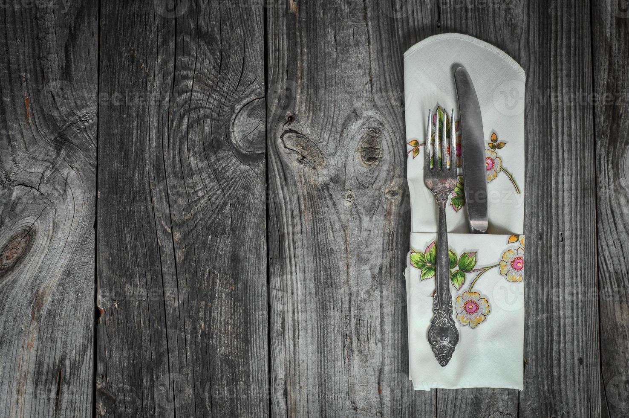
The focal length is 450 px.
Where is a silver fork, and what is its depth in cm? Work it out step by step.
Pixel: (441, 193)
Opposite edges: (437, 117), (442, 364)
Size in the image = √((442 - 437)² + (364 - 117)²) = 247 px
True size ≈ 19.0 cm
Distance from the camera = focal length × true size / size in the image = 450 × 19.0 / 247 = 34.6 cm
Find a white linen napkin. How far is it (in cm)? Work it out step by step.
Pixel: (470, 252)
Opposite edges: (462, 36), (475, 386)
Size in the image = √((475 - 462)² + (386 - 36)²) = 350 px
True size ≈ 27.4 cm
Distance from the camera = focal length × true size / size in the image = 450 × 27.4 / 350 = 35.2 cm
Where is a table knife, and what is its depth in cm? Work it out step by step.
Pixel: (471, 152)
Opposite edges: (464, 68), (479, 233)
Size in the image = √((479 - 464)² + (233 - 68)²) = 166 px
True size ≈ 12.7 cm
Distance from the camera = focal length × true size / size in the image = 450 × 12.7 / 166 = 34.4 cm
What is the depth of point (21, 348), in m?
0.366
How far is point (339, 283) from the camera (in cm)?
36.6
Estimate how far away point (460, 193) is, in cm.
35.1
